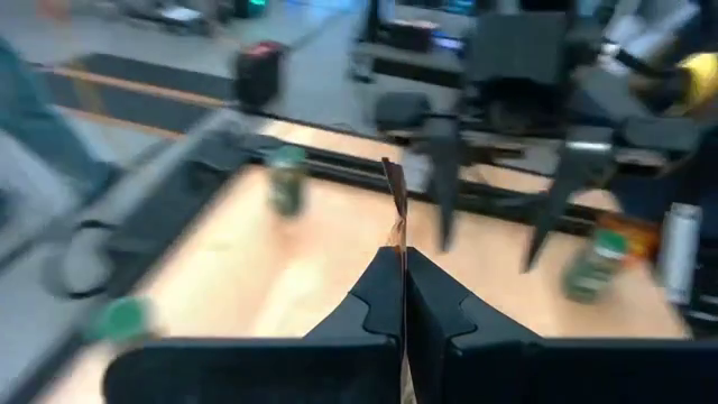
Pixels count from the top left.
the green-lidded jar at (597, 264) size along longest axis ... 11.4 cm.
